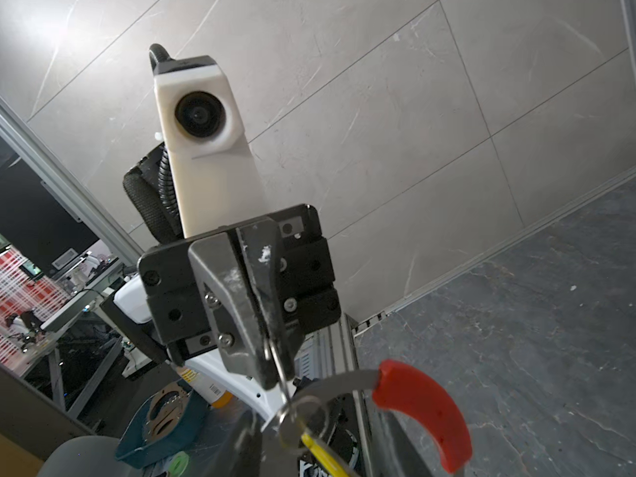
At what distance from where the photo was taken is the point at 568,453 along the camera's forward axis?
37.5cm

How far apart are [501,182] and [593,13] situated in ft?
0.983

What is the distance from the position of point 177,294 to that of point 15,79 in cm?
68.1

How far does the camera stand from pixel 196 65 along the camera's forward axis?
0.496ft

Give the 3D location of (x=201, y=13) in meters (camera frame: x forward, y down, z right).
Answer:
(0.554, -0.355, -0.198)

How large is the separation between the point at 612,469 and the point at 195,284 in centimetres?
45.5

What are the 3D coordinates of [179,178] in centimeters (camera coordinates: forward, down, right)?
(16.6, -2.8, -7.0)

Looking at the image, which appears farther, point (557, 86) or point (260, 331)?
point (557, 86)

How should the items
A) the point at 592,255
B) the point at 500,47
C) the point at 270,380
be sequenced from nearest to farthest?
the point at 270,380 → the point at 592,255 → the point at 500,47

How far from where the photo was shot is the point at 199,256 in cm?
15.3

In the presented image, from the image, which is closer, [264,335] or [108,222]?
[264,335]

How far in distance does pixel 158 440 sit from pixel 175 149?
800mm

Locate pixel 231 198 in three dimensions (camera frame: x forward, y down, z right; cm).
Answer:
(18.3, -2.1, -4.9)

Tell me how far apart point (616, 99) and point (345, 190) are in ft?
1.778

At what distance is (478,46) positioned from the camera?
1.941 ft

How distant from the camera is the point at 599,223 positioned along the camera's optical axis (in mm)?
577

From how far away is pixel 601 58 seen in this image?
0.607 meters

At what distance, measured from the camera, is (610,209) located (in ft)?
1.918

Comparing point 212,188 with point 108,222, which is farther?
point 108,222

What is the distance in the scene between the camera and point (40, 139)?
0.619 metres

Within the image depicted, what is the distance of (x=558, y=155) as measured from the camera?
67.5 cm

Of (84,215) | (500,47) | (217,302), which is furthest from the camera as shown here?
(84,215)

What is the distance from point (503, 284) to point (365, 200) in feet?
0.975
